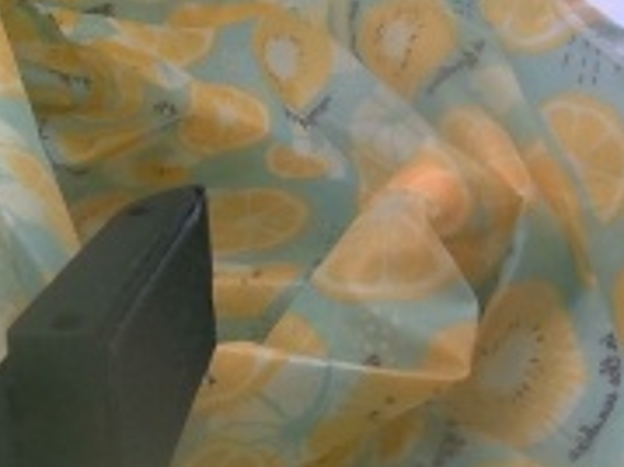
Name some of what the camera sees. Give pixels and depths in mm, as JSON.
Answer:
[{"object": "fruit-print cloth", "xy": [224, 169], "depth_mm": 206}]

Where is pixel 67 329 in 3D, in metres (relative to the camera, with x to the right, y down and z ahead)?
(-0.021, 0.008, 0.070)

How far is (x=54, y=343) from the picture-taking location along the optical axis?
0.069 meters

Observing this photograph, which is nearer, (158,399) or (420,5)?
(158,399)

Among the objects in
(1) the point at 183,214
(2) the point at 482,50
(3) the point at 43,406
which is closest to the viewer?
(3) the point at 43,406

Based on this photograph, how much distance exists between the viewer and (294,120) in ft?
0.664

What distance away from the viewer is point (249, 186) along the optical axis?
20.8 centimetres

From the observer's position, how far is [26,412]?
69 mm

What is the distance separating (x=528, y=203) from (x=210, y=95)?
0.285ft

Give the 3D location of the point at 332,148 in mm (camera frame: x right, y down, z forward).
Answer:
(6, -23, 202)

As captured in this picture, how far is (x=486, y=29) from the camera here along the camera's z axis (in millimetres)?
170

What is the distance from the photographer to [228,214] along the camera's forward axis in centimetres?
21.1

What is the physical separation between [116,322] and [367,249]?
81mm

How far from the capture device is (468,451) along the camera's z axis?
0.530 ft

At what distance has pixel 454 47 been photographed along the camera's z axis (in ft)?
0.582

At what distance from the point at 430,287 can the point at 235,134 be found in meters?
0.080

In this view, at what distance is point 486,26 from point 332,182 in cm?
5.9

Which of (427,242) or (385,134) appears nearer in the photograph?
(427,242)
